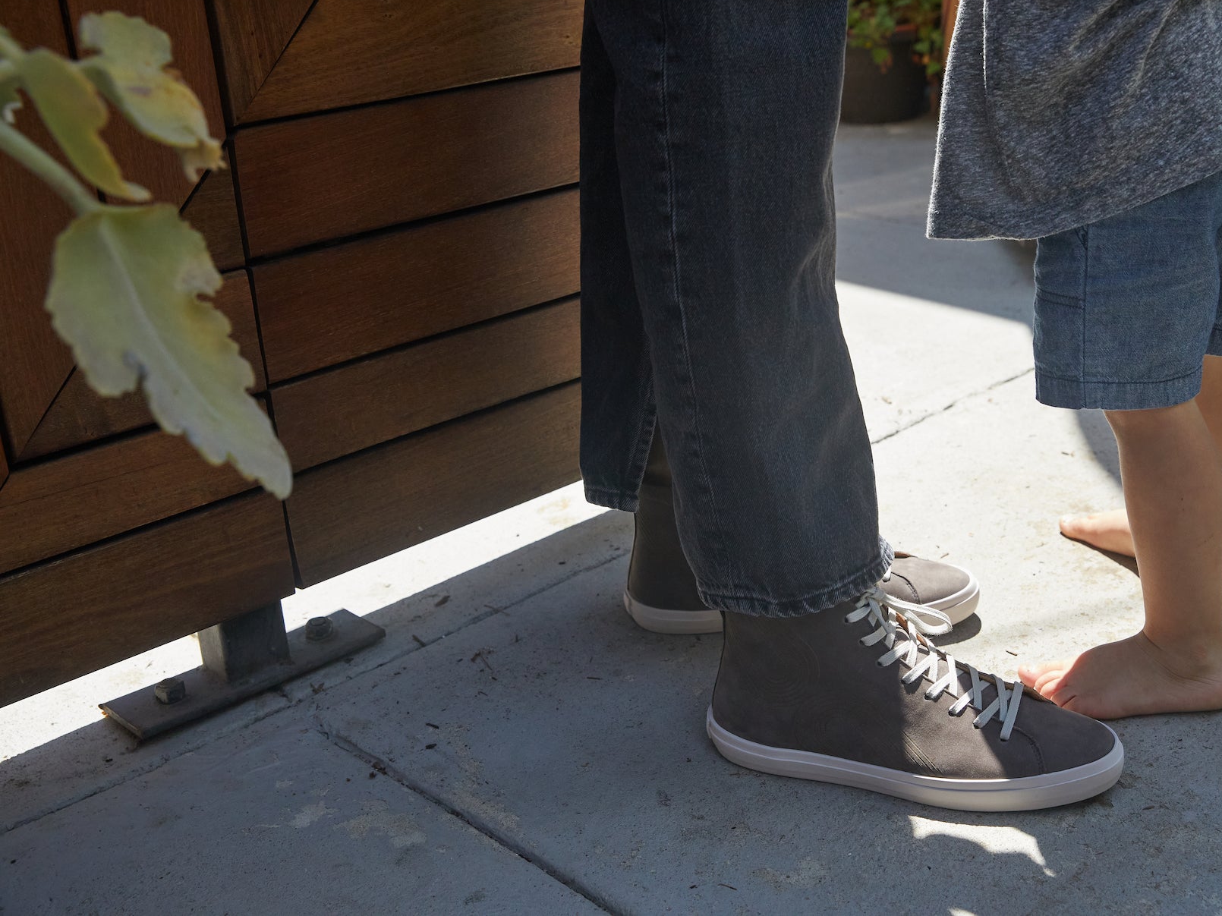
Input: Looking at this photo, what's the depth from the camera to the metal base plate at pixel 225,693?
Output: Somewhere near 145.2 centimeters.
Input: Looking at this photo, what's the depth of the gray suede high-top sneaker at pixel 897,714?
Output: Somewhere near 133.2 centimeters.
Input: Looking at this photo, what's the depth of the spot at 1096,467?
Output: Somewhere near 176.8 centimeters.
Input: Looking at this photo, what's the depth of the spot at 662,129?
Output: Somewhere near 122.7 centimeters.
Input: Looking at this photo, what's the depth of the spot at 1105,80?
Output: Somewhere near 126.2 centimeters.
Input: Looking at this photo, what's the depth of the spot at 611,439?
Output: Somewhere near 147.1 centimeters.
